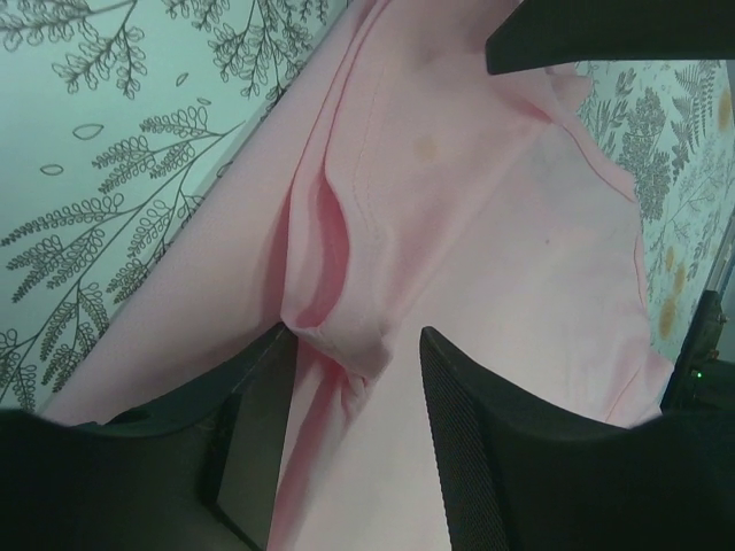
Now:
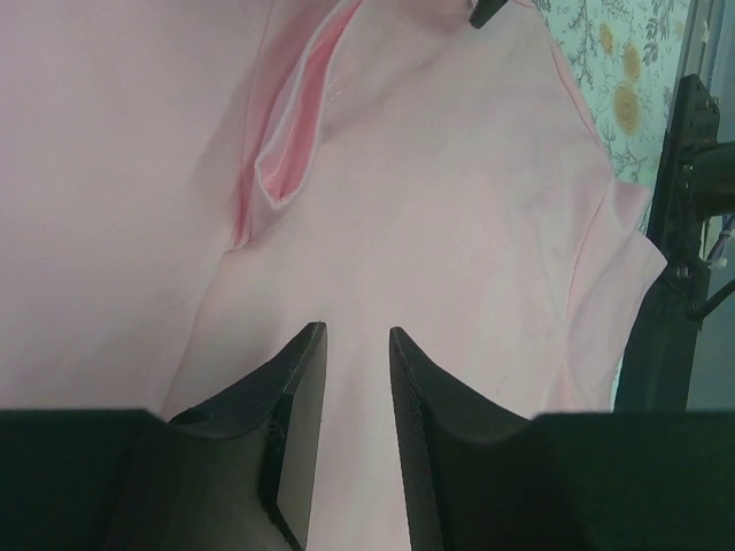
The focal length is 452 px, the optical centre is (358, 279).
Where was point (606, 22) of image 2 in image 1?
[673, 245]
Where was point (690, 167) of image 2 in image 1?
[698, 373]
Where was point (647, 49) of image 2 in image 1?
[691, 268]
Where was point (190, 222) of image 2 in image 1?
[375, 421]
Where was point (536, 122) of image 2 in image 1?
[610, 330]
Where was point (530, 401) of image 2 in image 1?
out of view
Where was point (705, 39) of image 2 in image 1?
[727, 258]
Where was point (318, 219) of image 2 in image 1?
hidden
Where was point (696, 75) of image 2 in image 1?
[717, 291]
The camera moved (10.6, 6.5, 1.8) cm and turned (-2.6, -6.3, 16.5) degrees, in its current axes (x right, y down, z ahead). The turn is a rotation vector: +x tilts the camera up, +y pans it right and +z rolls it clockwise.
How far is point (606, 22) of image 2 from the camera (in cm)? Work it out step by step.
Match in image 1: (673, 245)
Lens distortion: small
With the camera's turn undone = (673, 245) rotated by (2.6, 6.3, -16.5) degrees = (727, 116)
Disparity in x = 727 − 606 = 121 px
Pixels from centre = 727 − 358 = 369 px
Depth = (focal length × move right − pixels from centre × move ahead) ÷ disparity = (452 × 10.6 − 369 × 1.8) ÷ 121 = (4791.2 − 664.2) ÷ 121 = 4127 ÷ 121 = 34.1 cm
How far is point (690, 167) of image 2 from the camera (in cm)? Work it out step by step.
Match in image 1: (698, 373)
Lens distortion: small
With the camera's turn undone = (698, 373) rotated by (2.6, 6.3, -16.5) degrees = (793, 243)
Disparity in x = 793 − 690 = 103 px
Pixels from centre = 793 − 358 = 435 px
Depth = (focal length × move right − pixels from centre × move ahead) ÷ disparity = (452 × 10.6 − 435 × 1.8) ÷ 103 = (4791.2 − 783) ÷ 103 = 4008.2 ÷ 103 = 38.9 cm
